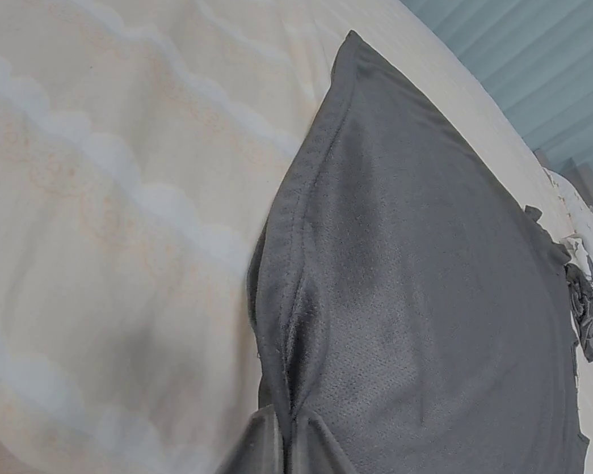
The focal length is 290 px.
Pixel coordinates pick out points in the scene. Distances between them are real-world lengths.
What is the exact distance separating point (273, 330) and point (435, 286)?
12.8 cm

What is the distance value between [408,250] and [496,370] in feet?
0.412

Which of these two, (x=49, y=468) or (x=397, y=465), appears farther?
(x=397, y=465)

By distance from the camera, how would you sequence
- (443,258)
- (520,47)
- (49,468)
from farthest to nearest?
(520,47), (443,258), (49,468)

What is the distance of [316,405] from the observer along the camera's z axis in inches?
4.16

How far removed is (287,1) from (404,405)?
1.223 feet

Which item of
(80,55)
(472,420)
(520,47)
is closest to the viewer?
(80,55)

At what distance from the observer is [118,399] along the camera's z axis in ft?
0.244

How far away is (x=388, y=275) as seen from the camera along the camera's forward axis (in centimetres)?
16.0

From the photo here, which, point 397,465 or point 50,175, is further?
point 397,465

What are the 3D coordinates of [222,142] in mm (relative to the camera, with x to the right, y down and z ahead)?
(-36, -46, 138)

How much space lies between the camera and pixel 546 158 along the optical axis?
1412 mm

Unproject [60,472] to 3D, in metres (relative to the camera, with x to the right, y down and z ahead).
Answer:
(-0.077, 0.076, 0.061)

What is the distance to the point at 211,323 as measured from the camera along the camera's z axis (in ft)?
0.326

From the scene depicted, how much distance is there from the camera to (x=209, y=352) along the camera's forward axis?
3.73 inches

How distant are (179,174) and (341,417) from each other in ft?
0.401

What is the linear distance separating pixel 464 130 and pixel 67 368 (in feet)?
1.776

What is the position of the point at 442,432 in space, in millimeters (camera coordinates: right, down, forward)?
(84, 109, 135)

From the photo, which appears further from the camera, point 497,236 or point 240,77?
point 497,236

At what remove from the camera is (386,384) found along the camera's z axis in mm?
127

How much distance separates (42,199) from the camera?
0.266ft

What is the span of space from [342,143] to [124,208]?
0.467ft

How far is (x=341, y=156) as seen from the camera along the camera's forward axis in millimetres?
185
